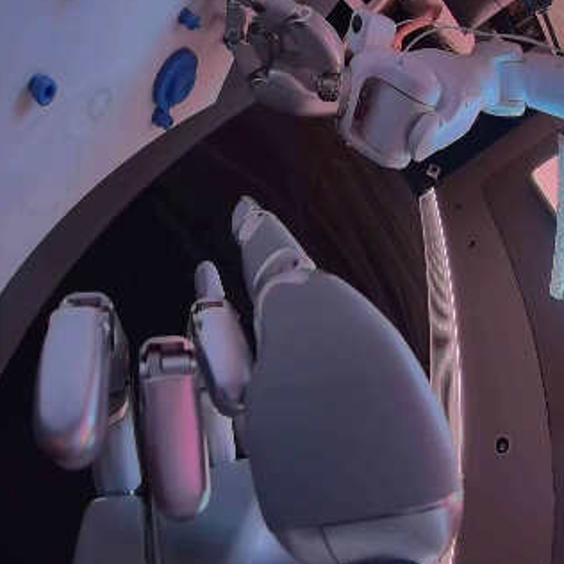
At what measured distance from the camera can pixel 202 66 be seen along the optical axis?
10.08 inches

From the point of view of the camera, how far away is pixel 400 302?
1.289 m

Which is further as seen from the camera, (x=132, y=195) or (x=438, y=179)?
(x=438, y=179)

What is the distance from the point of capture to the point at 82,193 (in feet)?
0.622

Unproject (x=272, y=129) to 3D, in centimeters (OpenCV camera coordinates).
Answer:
(-4.3, -59.0, 108.2)

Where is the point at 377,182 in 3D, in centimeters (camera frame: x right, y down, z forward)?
(77.6, -65.9, 183.6)

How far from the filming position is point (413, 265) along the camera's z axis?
168.9cm

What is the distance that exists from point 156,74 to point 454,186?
3.172 meters

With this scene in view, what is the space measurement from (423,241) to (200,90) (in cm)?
245.6

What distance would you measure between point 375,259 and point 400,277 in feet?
0.960

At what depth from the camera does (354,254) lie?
1.110m

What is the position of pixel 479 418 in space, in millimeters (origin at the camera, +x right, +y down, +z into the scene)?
(1100, 565, 971)

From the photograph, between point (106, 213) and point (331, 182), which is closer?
point (106, 213)

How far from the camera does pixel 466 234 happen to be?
1840mm

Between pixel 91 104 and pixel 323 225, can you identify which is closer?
pixel 91 104

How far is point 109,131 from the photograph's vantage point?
0.588 feet

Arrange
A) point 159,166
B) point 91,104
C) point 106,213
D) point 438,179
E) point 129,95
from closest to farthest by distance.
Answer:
point 91,104 < point 129,95 < point 106,213 < point 159,166 < point 438,179

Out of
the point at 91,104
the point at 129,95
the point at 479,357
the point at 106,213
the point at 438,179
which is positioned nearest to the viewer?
the point at 91,104

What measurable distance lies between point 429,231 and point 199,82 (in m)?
2.578

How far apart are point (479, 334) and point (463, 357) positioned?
184 mm

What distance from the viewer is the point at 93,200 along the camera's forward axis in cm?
22.8

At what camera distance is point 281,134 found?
3.651 feet

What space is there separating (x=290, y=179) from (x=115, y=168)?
0.841 metres
